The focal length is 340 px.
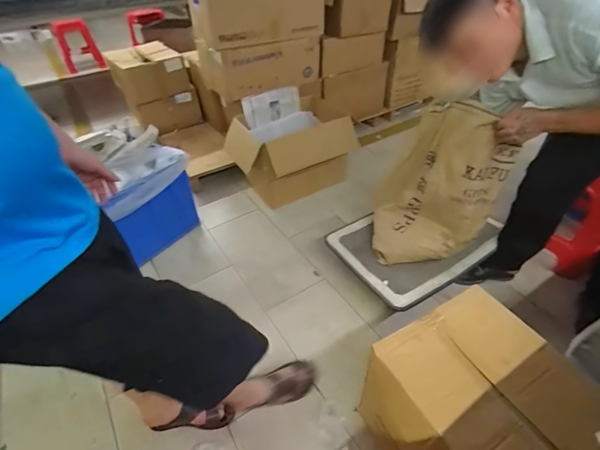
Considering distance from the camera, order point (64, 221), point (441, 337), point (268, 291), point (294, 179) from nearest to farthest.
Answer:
point (64, 221), point (441, 337), point (268, 291), point (294, 179)

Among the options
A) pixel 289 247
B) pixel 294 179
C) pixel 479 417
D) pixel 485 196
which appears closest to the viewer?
pixel 479 417

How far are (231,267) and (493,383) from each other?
3.561 feet

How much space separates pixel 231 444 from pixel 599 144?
1471mm

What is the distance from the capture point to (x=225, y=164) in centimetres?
202.3

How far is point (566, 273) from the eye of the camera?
4.618ft

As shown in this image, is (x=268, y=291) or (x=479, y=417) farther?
(x=268, y=291)

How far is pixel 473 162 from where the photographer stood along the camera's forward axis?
1.111 m

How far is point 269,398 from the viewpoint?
0.983 meters

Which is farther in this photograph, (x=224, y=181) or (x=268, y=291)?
(x=224, y=181)

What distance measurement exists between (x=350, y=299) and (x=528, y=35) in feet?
3.384

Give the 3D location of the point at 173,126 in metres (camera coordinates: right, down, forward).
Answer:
(-0.898, -0.698, 2.408)

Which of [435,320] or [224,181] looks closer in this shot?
[435,320]

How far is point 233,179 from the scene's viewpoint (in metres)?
2.131

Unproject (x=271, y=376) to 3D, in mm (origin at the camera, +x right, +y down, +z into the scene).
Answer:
(-82, 445, 997)

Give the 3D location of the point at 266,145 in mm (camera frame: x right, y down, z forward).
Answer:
(-158, -378, 1622)

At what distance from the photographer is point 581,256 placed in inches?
53.78

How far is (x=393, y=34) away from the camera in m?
2.298

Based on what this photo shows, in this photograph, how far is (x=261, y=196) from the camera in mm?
1809

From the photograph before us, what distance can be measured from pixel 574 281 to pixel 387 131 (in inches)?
60.07

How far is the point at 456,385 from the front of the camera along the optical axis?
755 millimetres

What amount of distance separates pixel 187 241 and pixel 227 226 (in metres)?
0.216

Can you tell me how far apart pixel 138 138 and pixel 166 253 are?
0.542 m
